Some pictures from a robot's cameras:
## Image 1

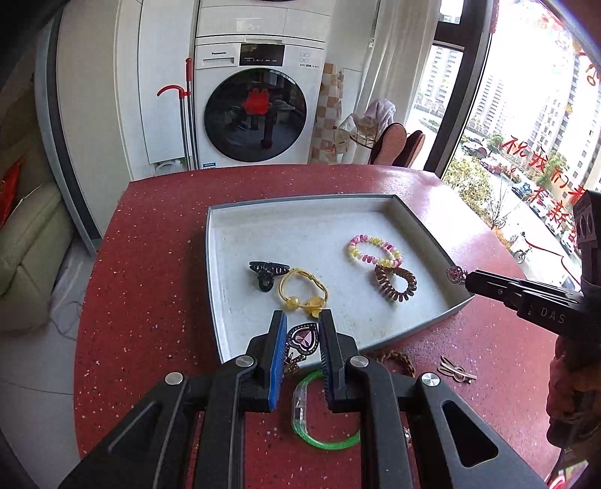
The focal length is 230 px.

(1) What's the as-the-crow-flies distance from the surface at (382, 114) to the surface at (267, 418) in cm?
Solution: My estimate is 106.8 cm.
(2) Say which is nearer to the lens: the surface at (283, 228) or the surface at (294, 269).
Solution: Should be the surface at (294, 269).
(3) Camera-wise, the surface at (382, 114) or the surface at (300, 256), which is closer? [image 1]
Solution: The surface at (300, 256) is closer.
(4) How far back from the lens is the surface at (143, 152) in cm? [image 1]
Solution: The surface at (143, 152) sits about 80.3 cm away.
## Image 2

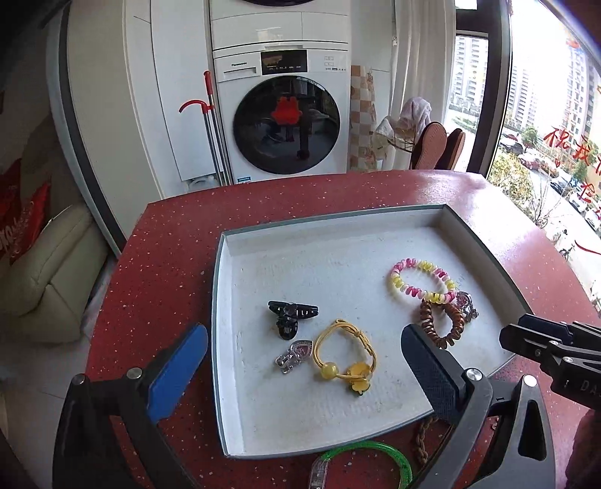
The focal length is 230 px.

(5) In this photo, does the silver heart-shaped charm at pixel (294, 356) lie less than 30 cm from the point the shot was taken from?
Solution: Yes.
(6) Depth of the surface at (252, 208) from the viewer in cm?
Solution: Close to 32.9 cm.
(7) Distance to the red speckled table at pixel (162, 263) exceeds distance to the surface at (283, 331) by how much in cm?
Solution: 7.4 cm farther.
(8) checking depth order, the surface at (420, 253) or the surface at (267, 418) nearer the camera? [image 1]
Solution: Going with the surface at (267, 418).
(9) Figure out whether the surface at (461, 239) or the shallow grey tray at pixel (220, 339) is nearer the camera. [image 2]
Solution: Going with the shallow grey tray at pixel (220, 339).
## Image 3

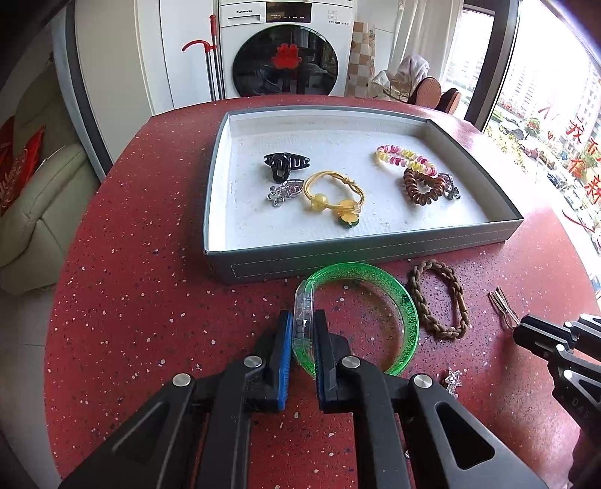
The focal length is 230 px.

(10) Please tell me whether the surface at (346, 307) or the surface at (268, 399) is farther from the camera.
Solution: The surface at (346, 307) sits farther back.
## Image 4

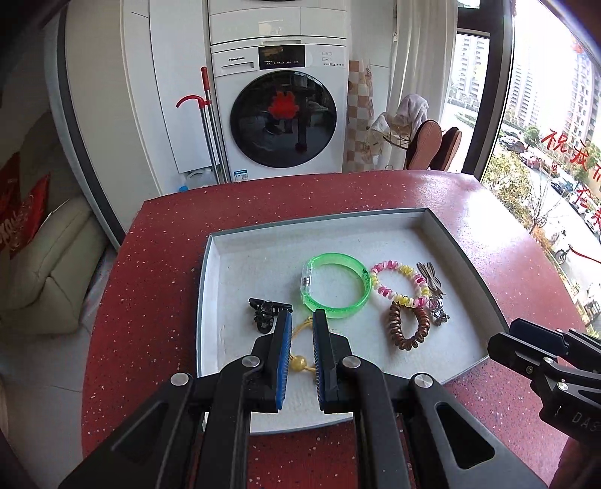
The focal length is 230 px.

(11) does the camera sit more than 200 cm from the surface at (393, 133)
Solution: No.
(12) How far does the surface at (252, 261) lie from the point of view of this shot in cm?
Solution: The camera is 26.5 cm from the surface at (252, 261).
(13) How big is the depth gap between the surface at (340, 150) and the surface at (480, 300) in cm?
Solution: Looks like 91.9 cm.
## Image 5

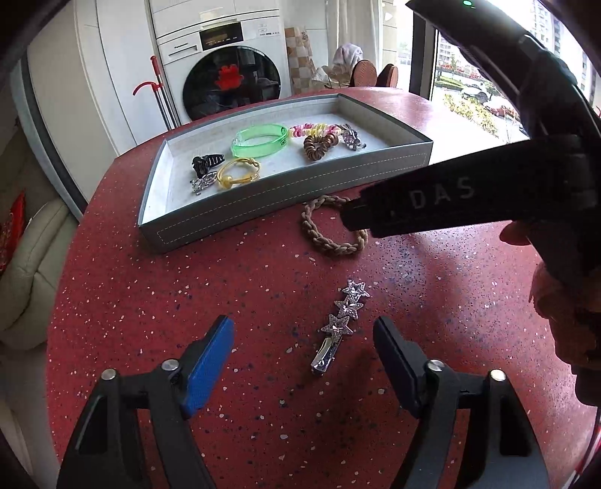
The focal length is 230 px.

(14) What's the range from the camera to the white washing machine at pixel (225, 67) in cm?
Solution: It's about 76.7 cm away.
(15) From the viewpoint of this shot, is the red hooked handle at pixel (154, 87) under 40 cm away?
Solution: No.
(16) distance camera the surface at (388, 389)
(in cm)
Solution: Its depth is about 10.5 cm.
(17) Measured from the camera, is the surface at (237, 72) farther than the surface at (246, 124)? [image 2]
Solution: No.
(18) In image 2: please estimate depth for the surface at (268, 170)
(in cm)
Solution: Its depth is about 107.8 cm.
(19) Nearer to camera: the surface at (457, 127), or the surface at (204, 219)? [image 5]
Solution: The closer one is the surface at (204, 219).
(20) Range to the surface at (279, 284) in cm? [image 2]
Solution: Roughly 22.5 cm from the viewpoint.
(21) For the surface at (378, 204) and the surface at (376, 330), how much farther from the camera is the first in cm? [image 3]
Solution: 5.6 cm, approximately.
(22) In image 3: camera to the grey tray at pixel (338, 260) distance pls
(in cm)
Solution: It's 13.9 cm away.
